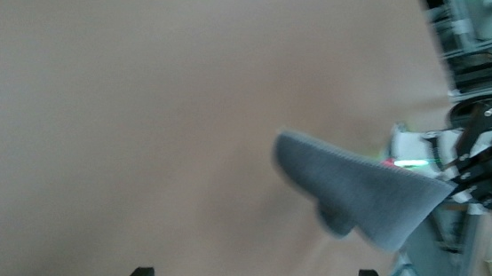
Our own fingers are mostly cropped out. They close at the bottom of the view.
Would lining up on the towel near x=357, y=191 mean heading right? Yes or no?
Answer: yes
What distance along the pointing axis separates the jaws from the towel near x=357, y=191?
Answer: around 9.2in
